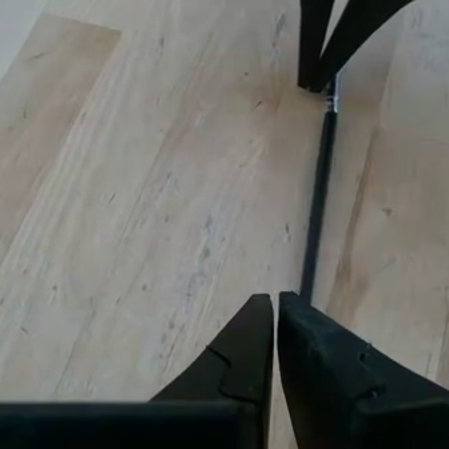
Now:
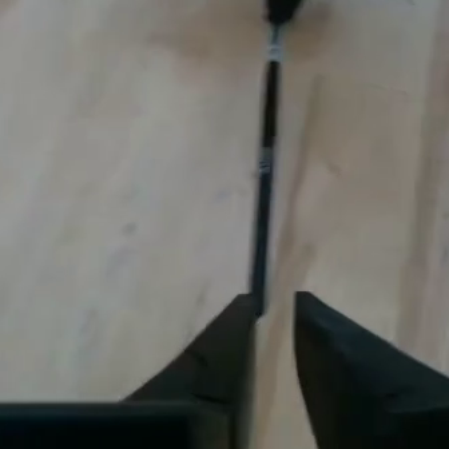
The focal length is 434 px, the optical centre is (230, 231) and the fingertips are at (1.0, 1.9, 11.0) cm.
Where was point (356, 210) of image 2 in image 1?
[405, 249]
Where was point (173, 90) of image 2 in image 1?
[243, 134]
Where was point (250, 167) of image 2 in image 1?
[305, 204]
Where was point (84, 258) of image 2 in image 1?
[165, 277]
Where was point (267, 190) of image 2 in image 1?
[322, 225]
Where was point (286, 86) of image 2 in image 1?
[341, 134]
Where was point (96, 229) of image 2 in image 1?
[175, 251]
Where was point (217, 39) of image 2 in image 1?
[283, 94]
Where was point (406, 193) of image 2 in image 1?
out of view
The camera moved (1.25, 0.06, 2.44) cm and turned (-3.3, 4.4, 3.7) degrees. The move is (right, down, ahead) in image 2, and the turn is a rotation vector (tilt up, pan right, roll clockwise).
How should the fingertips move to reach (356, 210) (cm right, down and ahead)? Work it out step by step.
Match in image 1: (405, 249)
Lens distortion: small, but the shift is too small to rely on once the turn is undone
Estimated depth ~ 16.5 cm
Right of the camera = (x - centre x) * depth / focal length = (356 - 230) * 16.5 / 434 = 4.8 cm
Down from the camera = (y - centre y) * depth / focal length = (210 - 231) * 16.5 / 434 = -0.8 cm
From the fingertips = (right, down, depth) - fingertips = (4.8, -0.8, 16.5) - (1.0, 1.9, 11.0) = (3.8, -2.7, 5.5) cm
Is that point where the fingertips would close? no
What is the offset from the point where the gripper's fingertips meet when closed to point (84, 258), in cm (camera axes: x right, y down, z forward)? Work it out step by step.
Match in image 1: (165, 277)
Lens distortion: small
With the camera's turn undone = (165, 277) rotated by (3.3, -4.4, -3.7) degrees = (133, 258)
Disparity in x = 133 - 84 = 49 px
Pixels from centre = 133 - 230 = -97 px
Depth = (focal length * move right - pixels from centre * move ahead) / disparity = (434 * 1.25 - (-97) * 2.44) / 49 = (542.5 - (-236.68)) / 49 = 779.18 / 49 = 15.9 cm
Right of the camera = (x - centre x) * depth / focal length = (84 - 230) * 15.9 / 434 = -5.3 cm
Down from the camera = (y - centre y) * depth / focal length = (258 - 231) * 15.9 / 434 = 1.0 cm
From the fingertips = (right, down, depth) - fingertips = (-5.3, 1.0, 15.9) - (1.0, 1.9, 11.0) = (-6.3, -0.9, 4.9) cm
Is that point where the fingertips would close? no
